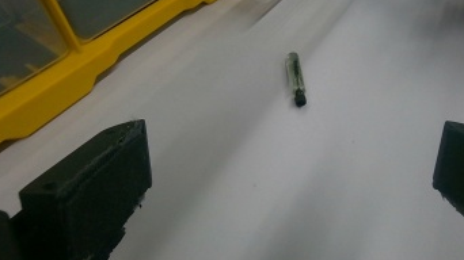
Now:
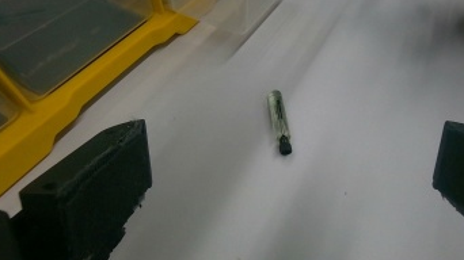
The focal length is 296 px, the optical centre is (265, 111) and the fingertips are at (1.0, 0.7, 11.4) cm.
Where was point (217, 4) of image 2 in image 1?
out of view
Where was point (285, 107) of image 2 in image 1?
[301, 67]
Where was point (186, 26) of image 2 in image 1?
out of view
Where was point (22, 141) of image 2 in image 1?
[69, 76]
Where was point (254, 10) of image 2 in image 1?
out of view
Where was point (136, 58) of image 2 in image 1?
[167, 20]
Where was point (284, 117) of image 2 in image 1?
[300, 74]
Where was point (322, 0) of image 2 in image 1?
out of view
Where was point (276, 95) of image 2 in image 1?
[293, 56]
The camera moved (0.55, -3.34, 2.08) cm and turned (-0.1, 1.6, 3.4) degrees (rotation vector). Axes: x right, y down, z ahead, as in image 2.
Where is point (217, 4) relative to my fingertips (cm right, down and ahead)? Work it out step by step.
Match in image 1: out of view, so can't triangulate
Depth by eye ≈ 22.4 cm
Right of the camera = (x - centre x) · depth / focal length = (217 - 265) · 22.4 / 296 = -3.6 cm
Down from the camera = (y - centre y) · depth / focal length = (4 - 111) · 22.4 / 296 = -8.1 cm
Offset = (right, down, depth) - fingertips = (-3.6, -8.1, 22.4) - (1.0, 0.7, 11.4) = (-4.6, -8.8, 11.0) cm
Between the fingers? no
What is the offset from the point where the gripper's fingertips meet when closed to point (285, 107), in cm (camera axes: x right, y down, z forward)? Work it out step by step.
Match in image 1: (301, 67)
Lens distortion: small
Without the rotation = (301, 67) rotated by (0.1, -1.6, -3.4) degrees = (290, 65)
Parallax in y = 65 - 107 = -42 px
Pixels from centre = 65 - 111 = -46 px
Depth = (focal length · move down - pixels from centre · move ahead) / parallax = (296 · (-3.34) - (-46) · 2.08) / (-42) = (-988.64 - (-95.68)) / (-42) = -892.96 / (-42) = 21.3 cm
Right of the camera = (x - centre x) · depth / focal length = (285 - 265) · 21.3 / 296 = 1.4 cm
Down from the camera = (y - centre y) · depth / focal length = (107 - 111) · 21.3 / 296 = -0.3 cm
Offset = (right, down, depth) - fingertips = (1.4, -0.3, 21.3) - (1.0, 0.7, 11.4) = (0.4, -1.0, 9.9) cm
Between the fingers? no
